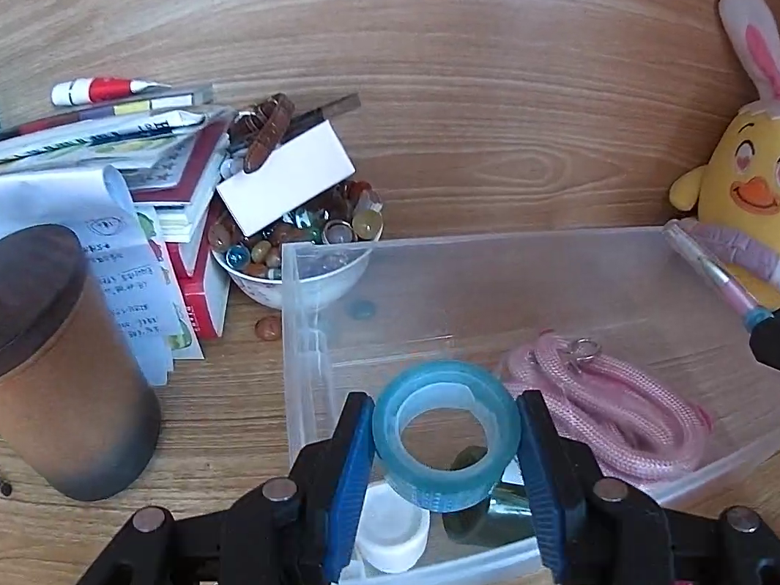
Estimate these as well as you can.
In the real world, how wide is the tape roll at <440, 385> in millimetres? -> 38
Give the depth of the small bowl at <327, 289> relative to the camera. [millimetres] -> 238
